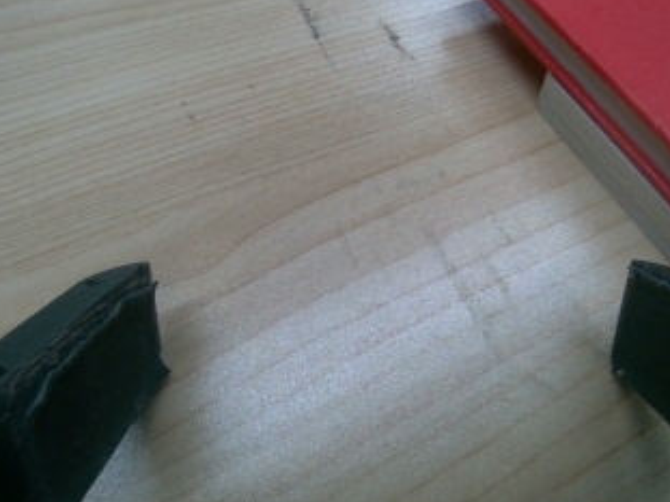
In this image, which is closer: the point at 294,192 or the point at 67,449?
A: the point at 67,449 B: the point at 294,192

A

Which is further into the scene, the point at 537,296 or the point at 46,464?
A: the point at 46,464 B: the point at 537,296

B

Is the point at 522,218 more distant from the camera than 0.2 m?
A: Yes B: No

B

